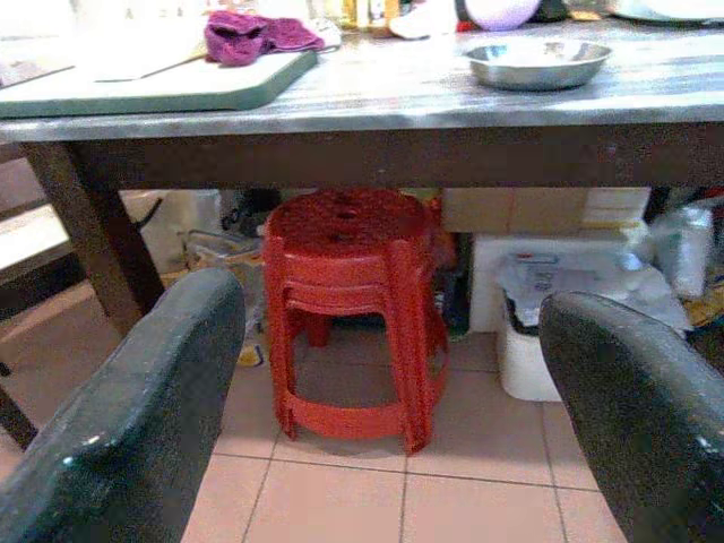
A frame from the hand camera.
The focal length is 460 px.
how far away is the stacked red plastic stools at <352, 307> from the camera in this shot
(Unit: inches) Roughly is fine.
30
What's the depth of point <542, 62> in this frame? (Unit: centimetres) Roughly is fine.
55
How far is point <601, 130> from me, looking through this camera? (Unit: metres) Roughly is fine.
0.47
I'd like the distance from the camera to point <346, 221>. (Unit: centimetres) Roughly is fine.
82
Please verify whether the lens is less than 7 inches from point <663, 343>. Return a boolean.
True
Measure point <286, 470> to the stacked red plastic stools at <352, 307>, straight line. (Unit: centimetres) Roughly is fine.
43
